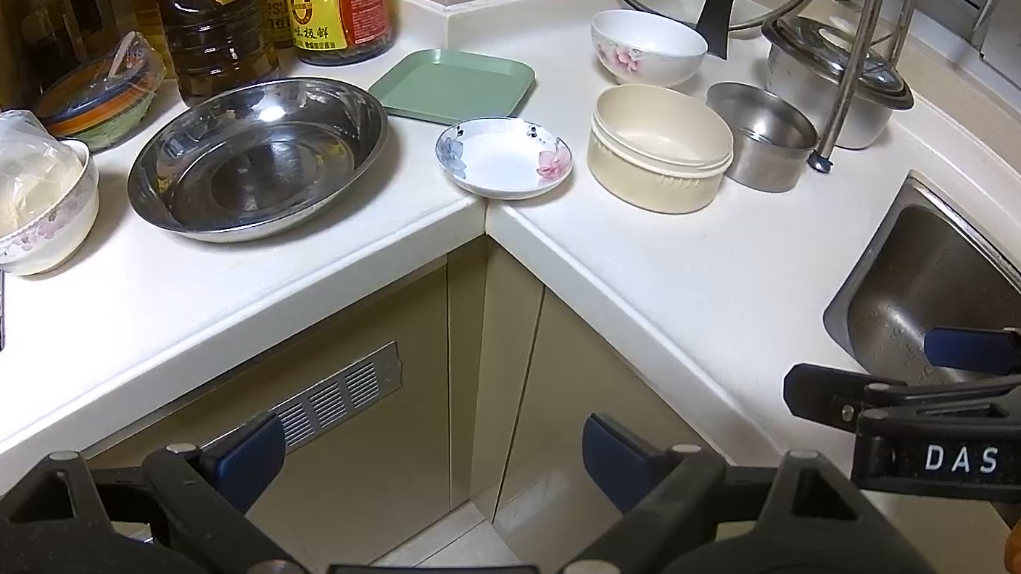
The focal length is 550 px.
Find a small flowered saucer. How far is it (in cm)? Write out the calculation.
Position in the image: (504, 167)
Opposite edges: (436, 159), (572, 159)
Apparent size = 572 - 436 = 136 px
Actual size ≈ 10.1 cm
Depth = focal length * actual size / apparent size = 550 * 10.1 / 136 = 40.8 cm
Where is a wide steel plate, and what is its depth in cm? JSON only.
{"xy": [259, 159], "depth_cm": 40.6}
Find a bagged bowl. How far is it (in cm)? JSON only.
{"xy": [13, 206], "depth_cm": 30.0}
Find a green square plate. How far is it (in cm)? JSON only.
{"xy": [453, 85], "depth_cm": 50.0}
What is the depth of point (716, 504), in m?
0.083
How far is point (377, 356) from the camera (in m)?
0.468
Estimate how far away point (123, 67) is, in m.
0.492
